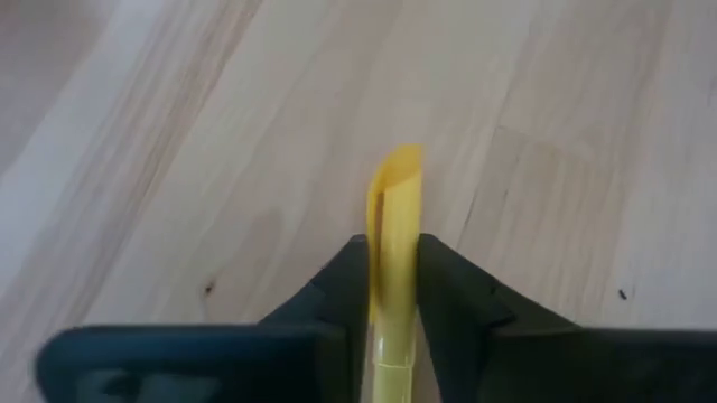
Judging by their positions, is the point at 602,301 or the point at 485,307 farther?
the point at 602,301

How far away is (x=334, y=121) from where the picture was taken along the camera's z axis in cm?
11.0

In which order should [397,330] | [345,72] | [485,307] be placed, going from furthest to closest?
[345,72]
[397,330]
[485,307]

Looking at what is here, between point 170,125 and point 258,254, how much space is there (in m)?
0.047

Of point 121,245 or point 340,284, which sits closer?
point 340,284

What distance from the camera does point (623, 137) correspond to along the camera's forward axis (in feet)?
0.369

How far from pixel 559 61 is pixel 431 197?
0.064 m

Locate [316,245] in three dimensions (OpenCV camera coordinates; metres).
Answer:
(-0.012, 0.012, 0.102)

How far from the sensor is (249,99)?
0.110m

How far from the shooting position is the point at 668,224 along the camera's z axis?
10.7cm

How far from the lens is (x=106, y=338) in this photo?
1.34 inches

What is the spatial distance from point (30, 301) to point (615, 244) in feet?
0.534

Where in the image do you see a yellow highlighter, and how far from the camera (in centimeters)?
(391, 241), 9.6 centimeters

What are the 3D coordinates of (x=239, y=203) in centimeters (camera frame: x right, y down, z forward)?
(-3.4, 0.1, 10.3)

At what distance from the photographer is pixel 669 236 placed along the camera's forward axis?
0.106m

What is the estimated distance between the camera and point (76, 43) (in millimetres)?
112

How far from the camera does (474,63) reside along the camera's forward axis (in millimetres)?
116

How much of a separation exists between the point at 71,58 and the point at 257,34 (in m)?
0.057
